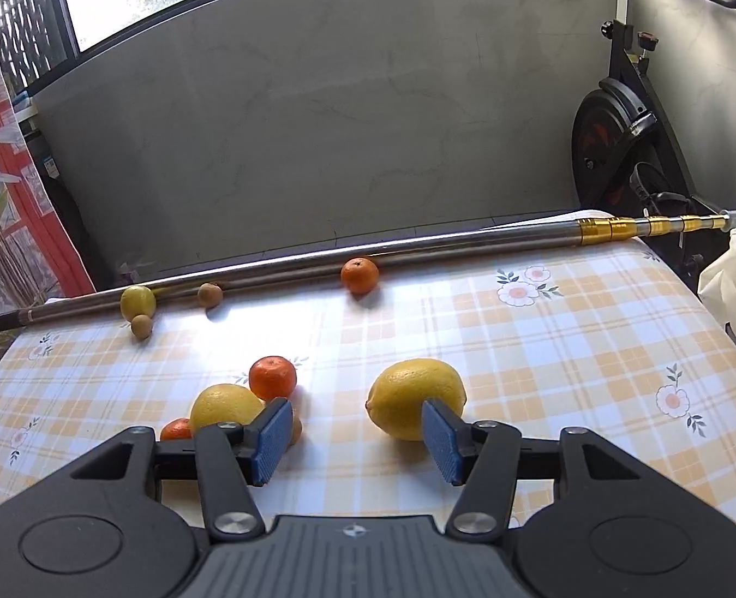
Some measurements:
The camera sees the spot at <635, 245> at a depth of 389 mm.
As far as I can tell, the spot at <478, 480> is 70 mm from the camera.
For the spot at <233, 151> versus the spot at <243, 280>, closer to the camera is the spot at <243, 280>.
